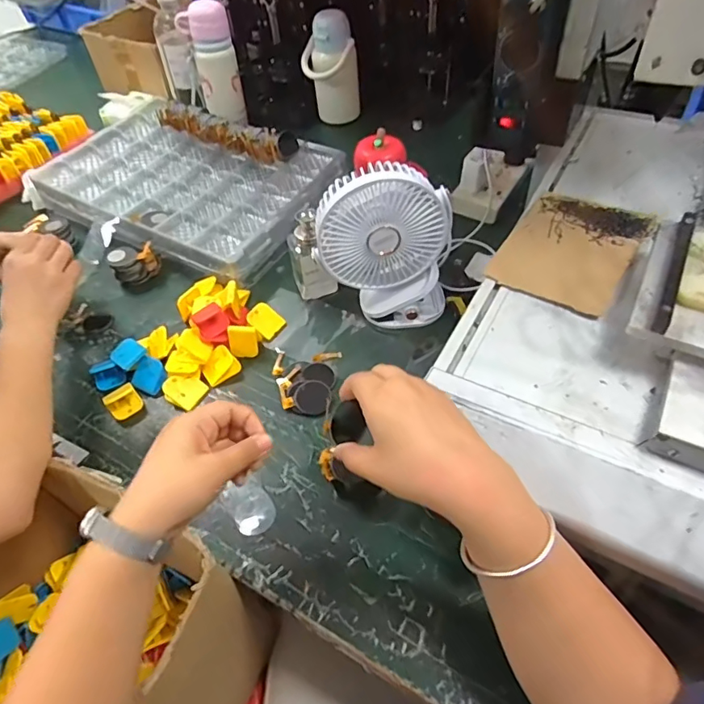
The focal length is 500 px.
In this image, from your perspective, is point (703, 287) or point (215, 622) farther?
point (215, 622)

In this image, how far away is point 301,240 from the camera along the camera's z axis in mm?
638

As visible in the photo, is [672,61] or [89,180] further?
[89,180]

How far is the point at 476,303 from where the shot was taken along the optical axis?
0.468 meters

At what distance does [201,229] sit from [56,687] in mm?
586

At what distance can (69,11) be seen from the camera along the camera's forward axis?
139.9cm

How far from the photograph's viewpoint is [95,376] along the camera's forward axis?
2.031ft

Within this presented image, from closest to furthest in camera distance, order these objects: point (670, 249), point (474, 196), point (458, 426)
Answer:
point (458, 426) → point (670, 249) → point (474, 196)

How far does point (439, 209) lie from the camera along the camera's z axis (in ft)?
1.810

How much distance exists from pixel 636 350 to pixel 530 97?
0.340m

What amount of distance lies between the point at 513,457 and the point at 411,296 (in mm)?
310

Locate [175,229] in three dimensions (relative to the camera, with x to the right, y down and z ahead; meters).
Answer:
(-0.261, -0.181, 0.747)

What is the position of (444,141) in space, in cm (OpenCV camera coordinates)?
(17.7, -40.3, 96.5)

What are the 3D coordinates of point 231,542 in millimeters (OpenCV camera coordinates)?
(-117, 184, 487)

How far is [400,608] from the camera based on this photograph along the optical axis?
438 millimetres

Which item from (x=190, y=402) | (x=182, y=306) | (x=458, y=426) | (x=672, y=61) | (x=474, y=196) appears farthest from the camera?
(x=474, y=196)

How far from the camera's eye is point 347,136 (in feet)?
3.376

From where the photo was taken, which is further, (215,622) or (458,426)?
(215,622)

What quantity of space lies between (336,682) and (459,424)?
0.387m

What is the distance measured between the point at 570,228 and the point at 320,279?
308mm

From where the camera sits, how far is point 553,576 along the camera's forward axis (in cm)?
31.7

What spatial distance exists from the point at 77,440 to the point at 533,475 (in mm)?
493

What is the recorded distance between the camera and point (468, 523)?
31.1 cm
